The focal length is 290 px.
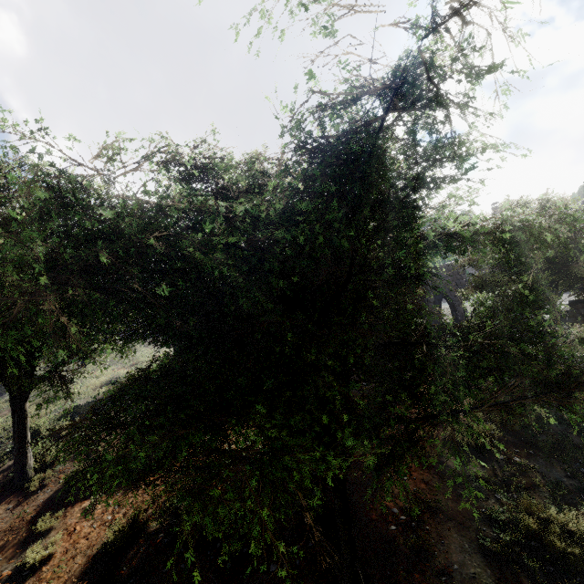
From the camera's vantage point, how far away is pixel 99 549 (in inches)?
251

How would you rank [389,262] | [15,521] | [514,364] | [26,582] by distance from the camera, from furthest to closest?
[15,521]
[26,582]
[514,364]
[389,262]

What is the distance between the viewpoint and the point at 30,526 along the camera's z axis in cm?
727

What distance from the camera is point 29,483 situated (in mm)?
8703

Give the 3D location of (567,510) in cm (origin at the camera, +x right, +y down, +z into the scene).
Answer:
(516, 410, 548)

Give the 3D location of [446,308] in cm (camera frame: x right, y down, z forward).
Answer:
(2163, 236, 4084)

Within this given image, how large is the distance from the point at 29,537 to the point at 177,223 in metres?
9.45

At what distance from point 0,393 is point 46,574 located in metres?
17.5

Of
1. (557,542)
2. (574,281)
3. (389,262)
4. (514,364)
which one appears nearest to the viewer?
(389,262)

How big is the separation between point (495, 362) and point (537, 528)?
4.53 m

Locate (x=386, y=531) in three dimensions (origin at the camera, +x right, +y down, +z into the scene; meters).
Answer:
(1.79, 4.53, 5.52)

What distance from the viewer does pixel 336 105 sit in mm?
1654

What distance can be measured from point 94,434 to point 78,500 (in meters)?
6.14

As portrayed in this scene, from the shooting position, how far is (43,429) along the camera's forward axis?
1117 centimetres

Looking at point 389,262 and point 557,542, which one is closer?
point 389,262

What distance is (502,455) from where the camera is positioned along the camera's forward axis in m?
6.87

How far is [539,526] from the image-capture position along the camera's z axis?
5.31 meters

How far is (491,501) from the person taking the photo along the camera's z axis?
5.98 m

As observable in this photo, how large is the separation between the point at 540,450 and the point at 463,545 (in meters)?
3.58

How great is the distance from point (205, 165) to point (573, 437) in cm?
1084

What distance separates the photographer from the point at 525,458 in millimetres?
6852

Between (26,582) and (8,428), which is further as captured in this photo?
(8,428)

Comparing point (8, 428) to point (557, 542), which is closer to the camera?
point (557, 542)
